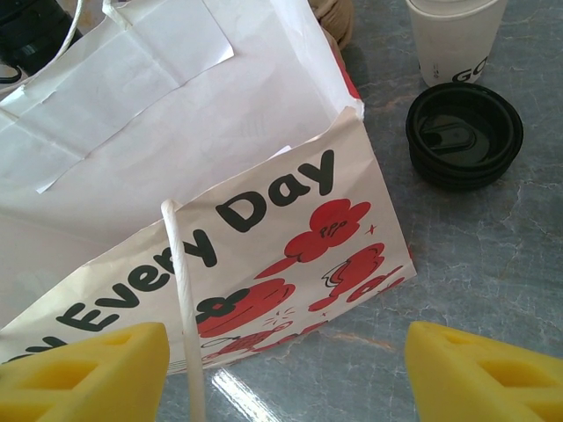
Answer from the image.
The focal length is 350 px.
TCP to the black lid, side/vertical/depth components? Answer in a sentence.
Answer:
Travel 15.7 cm to the right, 0.3 cm up and 23.2 cm forward.
